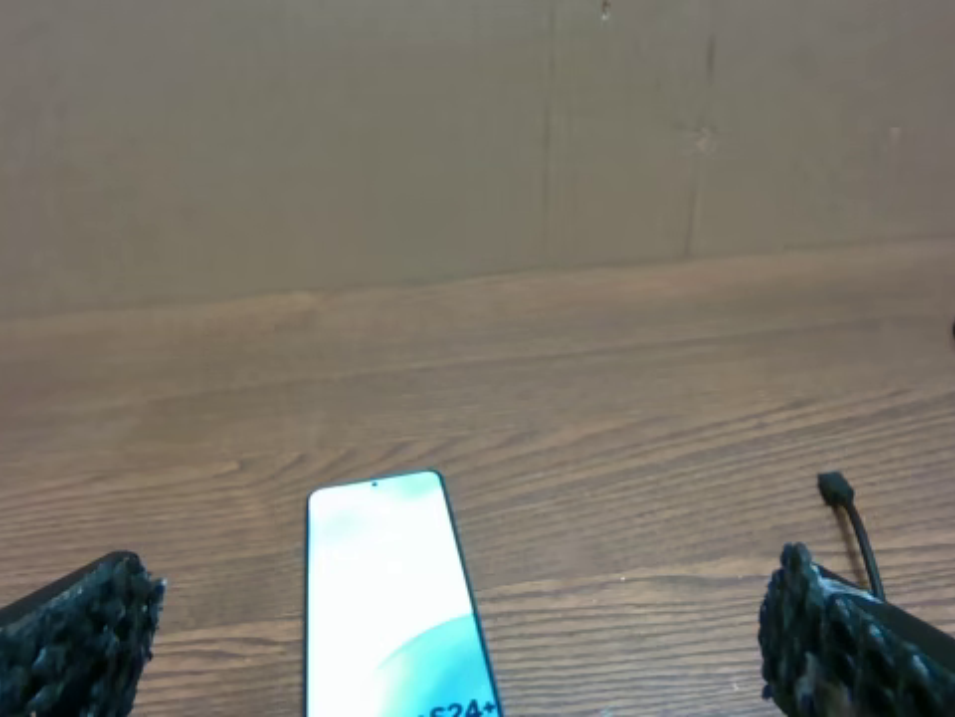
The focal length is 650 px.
Relative to the jaws and in their own frame, the phone near (396, 650) is 0.028 m left, 0.151 m down and 0.114 m forward.
